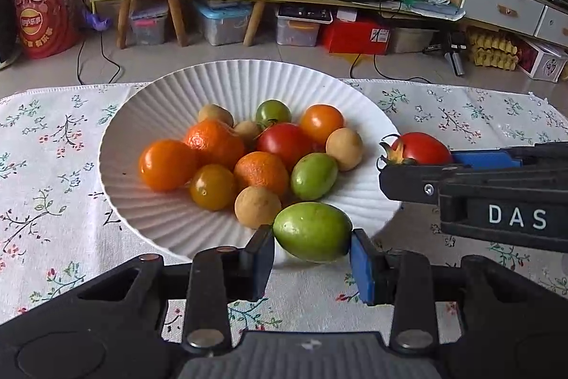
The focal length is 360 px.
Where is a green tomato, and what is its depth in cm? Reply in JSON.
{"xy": [312, 230], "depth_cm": 13.9}
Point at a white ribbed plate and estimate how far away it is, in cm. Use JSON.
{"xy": [161, 112], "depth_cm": 25.4}
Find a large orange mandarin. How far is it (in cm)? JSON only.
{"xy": [220, 146], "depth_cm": 22.0}
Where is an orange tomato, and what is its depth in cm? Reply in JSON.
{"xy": [167, 161], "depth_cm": 19.4}
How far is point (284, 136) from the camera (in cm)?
24.0
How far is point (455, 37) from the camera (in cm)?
123.4
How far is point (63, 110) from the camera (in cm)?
28.1
